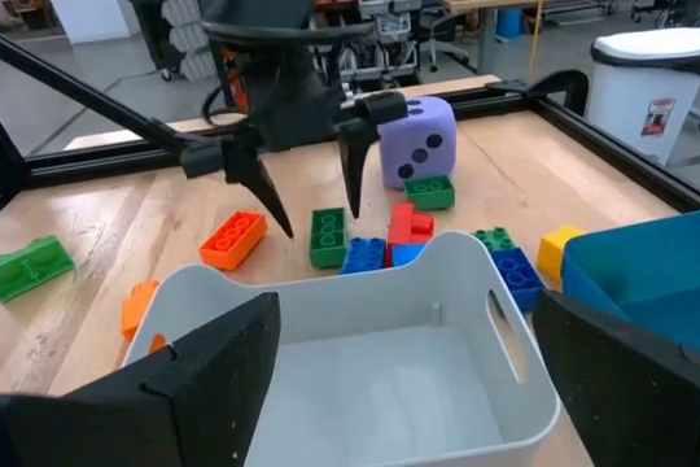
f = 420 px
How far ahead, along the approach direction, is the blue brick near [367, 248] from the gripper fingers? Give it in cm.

22.5 cm.

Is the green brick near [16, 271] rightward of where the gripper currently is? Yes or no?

No.

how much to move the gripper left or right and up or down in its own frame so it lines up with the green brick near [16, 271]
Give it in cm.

32.6 cm left, 10.6 cm down.

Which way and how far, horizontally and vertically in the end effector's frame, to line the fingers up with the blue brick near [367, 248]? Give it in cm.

0.9 cm left, 7.6 cm down.

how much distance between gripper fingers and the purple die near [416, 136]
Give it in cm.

34.2 cm.

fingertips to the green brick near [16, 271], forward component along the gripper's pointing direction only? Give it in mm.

242 mm.

